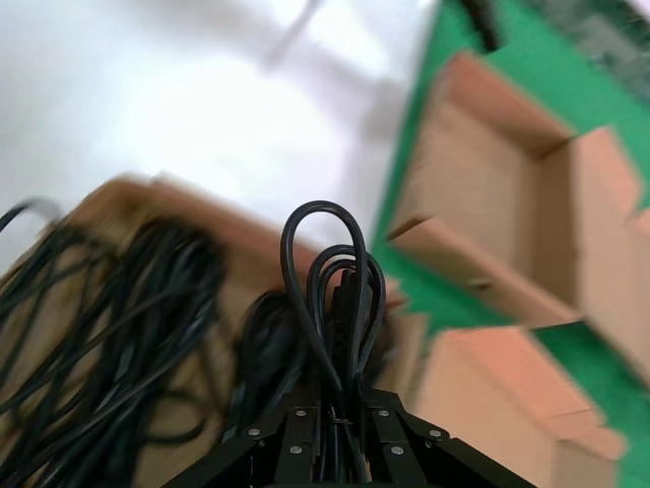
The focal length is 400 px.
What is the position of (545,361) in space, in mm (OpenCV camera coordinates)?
(160, 84, 288)

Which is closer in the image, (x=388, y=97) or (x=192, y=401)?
(x=192, y=401)

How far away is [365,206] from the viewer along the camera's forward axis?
375 mm

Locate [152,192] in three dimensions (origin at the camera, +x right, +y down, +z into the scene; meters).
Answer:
(-0.110, -0.034, 0.250)

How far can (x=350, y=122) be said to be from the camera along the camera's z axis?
0.413 m

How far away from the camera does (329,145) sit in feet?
1.272

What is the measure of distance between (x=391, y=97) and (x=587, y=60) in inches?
19.43

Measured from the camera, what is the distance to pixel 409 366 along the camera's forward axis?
278mm

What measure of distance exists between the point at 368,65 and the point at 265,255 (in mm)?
296

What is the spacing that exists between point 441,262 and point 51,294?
282mm

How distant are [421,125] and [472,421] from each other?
286 millimetres

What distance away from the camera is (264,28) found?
0.417 meters

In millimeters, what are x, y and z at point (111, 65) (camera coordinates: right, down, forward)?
(-178, -149, 325)

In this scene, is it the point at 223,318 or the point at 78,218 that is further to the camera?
the point at 223,318

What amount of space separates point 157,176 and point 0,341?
0.149 meters

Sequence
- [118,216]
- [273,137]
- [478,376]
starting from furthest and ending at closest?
[273,137] → [478,376] → [118,216]

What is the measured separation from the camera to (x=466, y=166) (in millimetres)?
439

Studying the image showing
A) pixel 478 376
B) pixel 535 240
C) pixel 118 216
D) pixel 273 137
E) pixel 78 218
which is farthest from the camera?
pixel 535 240

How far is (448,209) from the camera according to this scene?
1.321 ft

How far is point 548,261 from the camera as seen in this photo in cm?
40.4

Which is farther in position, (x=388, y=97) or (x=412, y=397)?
(x=388, y=97)

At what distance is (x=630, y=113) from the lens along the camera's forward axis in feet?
2.259

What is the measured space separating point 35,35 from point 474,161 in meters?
0.425
